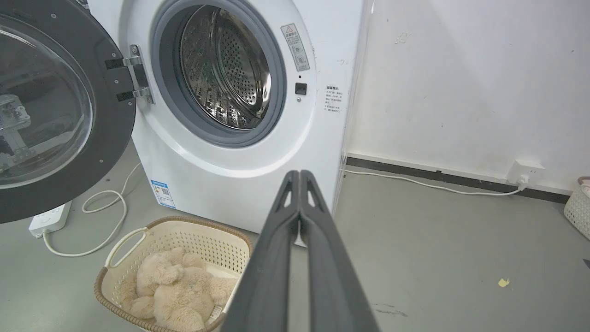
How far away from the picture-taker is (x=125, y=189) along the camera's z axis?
92.1cm

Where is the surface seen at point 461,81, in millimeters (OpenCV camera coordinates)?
(588, -290, 783)

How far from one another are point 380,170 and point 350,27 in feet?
2.634

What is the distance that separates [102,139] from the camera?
0.510 m

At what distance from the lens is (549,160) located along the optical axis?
81.3cm

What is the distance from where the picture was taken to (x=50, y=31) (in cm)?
38.4

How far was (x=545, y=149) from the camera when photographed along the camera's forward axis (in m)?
0.798

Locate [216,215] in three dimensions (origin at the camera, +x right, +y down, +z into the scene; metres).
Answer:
(-0.249, 0.165, 0.721)

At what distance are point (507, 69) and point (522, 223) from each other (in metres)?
0.544

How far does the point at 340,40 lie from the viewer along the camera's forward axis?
0.366 metres

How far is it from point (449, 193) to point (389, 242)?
0.414 meters

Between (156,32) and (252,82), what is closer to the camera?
(156,32)

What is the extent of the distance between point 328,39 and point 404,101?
62.7cm

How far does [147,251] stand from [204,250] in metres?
0.138

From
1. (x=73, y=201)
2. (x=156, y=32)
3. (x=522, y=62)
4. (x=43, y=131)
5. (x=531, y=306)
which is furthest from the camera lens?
(x=73, y=201)

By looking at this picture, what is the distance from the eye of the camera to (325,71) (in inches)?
15.67

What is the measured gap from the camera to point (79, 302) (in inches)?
21.30

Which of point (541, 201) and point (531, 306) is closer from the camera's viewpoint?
point (531, 306)

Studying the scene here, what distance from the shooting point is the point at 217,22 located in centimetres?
65.5

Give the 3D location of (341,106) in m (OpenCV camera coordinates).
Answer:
(0.086, -0.106, 0.419)

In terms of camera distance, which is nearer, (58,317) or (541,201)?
(58,317)

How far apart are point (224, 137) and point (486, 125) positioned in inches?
36.75

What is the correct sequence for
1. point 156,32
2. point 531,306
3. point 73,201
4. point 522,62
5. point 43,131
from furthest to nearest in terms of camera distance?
point 73,201
point 522,62
point 531,306
point 156,32
point 43,131
